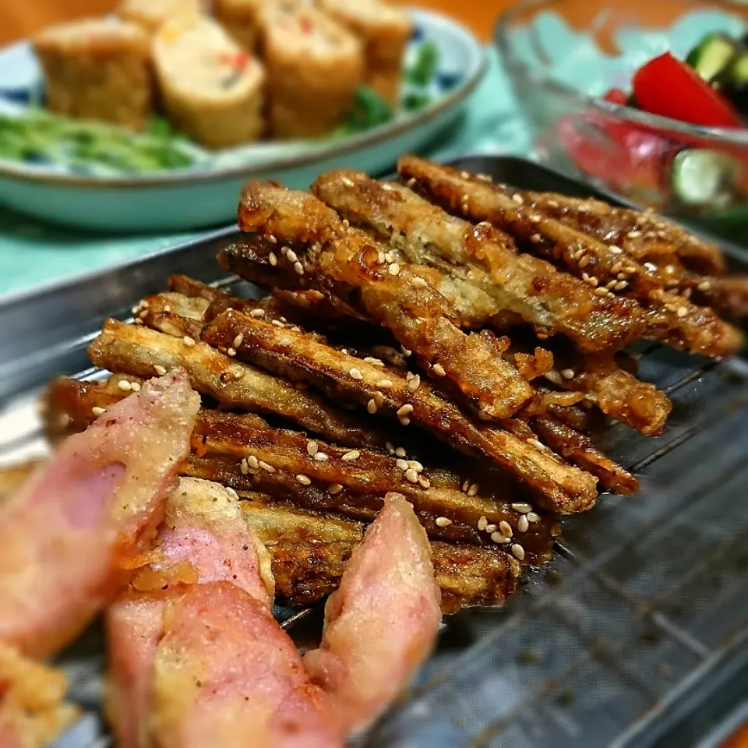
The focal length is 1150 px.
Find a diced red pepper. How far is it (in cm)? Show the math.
Pixel: (681, 94)
Edges: (636, 72), (740, 124)
Size in pixels = √((740 − 636)² + (124 − 72)²) = 116 px
True size ≈ 3.3 cm
Distance from the camera = focal length × true size / size in pixels = 1150 × 3.3 / 116 = 32.7 cm
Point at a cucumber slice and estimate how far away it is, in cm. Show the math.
Pixel: (704, 178)
Edges: (670, 173), (738, 181)
Size in pixels = √((738 − 670)² + (181 − 173)²) = 68 px
True size ≈ 2.0 cm
Distance from the camera = focal length × true size / size in pixels = 1150 × 2.0 / 68 = 33.8 cm
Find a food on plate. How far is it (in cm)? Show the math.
Pixel: (372, 624)
Edges: (346, 729), (409, 505)
Size in pixels = √((409 − 346)² + (729 − 505)²) = 233 px
True size ≈ 4.3 cm
Distance from the camera = focal length × true size / size in pixels = 1150 × 4.3 / 233 = 21.2 cm
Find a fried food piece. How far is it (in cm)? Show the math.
Pixel: (325, 475)
Edges: (48, 397), (551, 538)
Size in pixels = √((551 − 48)² + (538 − 397)²) = 522 px
True size ≈ 10.6 cm
Distance from the camera = focal length × true size / size in pixels = 1150 × 10.6 / 522 = 23.4 cm
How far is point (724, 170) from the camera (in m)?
0.342
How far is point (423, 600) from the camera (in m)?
0.216
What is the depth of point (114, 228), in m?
0.393
